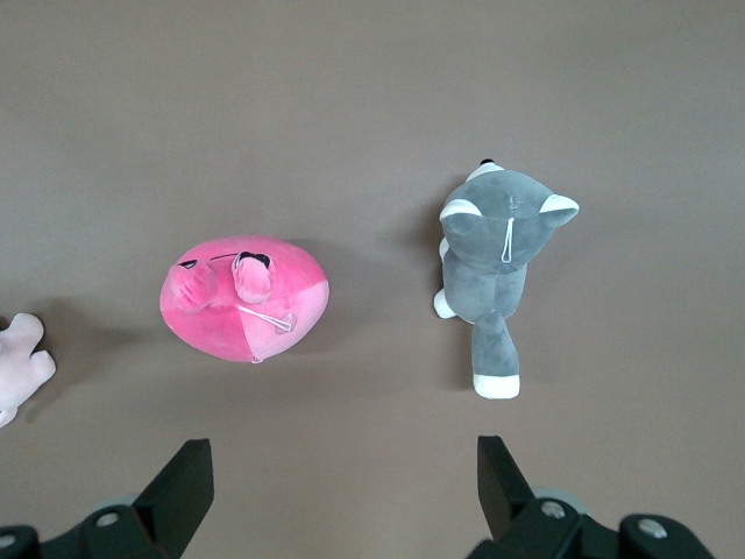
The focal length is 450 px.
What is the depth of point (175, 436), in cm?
61.7
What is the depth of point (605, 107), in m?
0.60
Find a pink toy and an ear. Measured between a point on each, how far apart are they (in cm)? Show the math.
Pink toy: at (241, 297), depth ≈ 42.9 cm
Ear: at (557, 210), depth ≈ 44.8 cm
Gap across the image ≈ 32.0 cm
Depth gap = 44.8 − 42.9 = 1.9 cm
Straight-line distance = √(gap across the image² + depth gap²) = √(32.0² + 1.9²) = 32.1 cm
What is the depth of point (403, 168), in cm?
60.0
